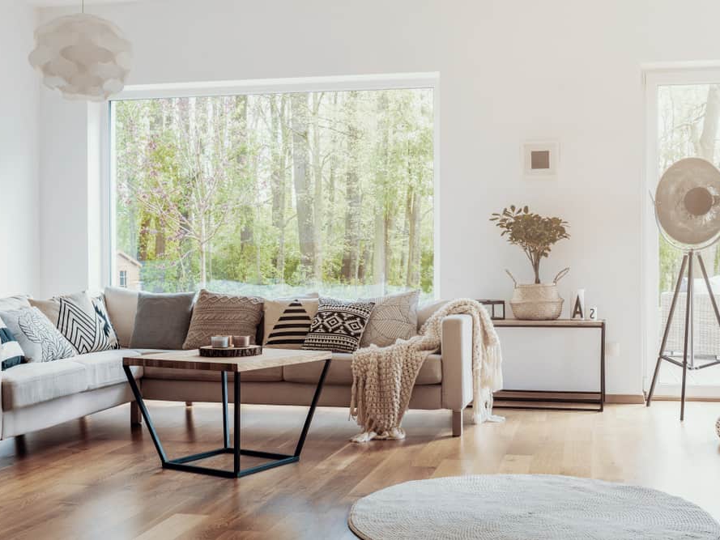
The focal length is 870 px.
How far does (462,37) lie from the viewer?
20.1 ft

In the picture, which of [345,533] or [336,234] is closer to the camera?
[345,533]

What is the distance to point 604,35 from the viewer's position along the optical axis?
5.96 m

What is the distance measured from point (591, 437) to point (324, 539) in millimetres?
2253

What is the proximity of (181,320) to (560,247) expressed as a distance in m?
2.60

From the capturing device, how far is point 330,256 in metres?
6.51

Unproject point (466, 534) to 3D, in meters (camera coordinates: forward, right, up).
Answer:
(2.87, 0.35, -0.87)

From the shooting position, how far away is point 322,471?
388 cm

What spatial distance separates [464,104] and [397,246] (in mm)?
1125

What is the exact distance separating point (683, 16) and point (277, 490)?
4275mm

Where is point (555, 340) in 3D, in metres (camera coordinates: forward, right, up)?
(5.95, 1.33, -0.48)

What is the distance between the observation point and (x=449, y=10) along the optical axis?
20.1 feet

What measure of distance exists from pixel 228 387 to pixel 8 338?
1.24 metres

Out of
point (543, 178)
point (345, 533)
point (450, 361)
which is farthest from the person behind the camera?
point (543, 178)

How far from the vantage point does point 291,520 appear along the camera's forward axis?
3115mm

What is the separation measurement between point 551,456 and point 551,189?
2.40m

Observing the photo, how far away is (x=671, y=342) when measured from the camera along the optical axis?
6.06 metres

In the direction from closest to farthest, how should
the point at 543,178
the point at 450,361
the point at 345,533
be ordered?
1. the point at 345,533
2. the point at 450,361
3. the point at 543,178

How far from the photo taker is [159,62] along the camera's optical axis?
6.58 m

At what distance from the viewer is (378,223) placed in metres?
6.44

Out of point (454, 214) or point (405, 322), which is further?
point (454, 214)

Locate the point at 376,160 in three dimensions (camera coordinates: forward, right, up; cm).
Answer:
(643, 12, 80)
